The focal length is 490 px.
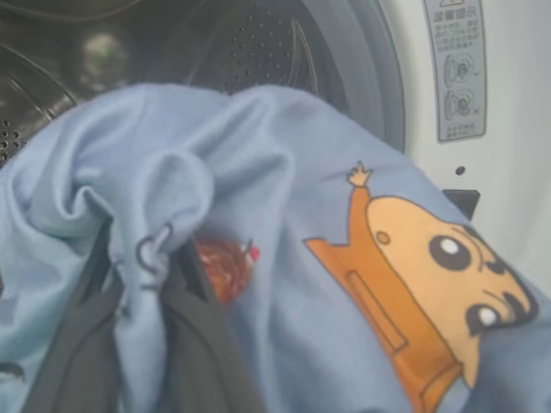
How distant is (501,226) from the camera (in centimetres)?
30.6

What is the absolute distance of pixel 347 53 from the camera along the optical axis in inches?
9.15

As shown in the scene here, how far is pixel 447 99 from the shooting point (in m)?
0.26

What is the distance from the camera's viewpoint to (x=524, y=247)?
12.01 inches

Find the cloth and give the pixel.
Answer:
(277,189)

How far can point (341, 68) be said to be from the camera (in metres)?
0.24

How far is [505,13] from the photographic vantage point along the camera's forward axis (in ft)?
0.80

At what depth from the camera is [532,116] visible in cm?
27.2

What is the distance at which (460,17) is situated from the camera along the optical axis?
9.50 inches

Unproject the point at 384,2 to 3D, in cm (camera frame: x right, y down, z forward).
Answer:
(4.9, -9.1, 22.8)

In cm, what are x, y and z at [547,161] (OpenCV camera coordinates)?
(13.2, -2.4, 28.0)

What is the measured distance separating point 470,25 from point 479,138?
60 mm
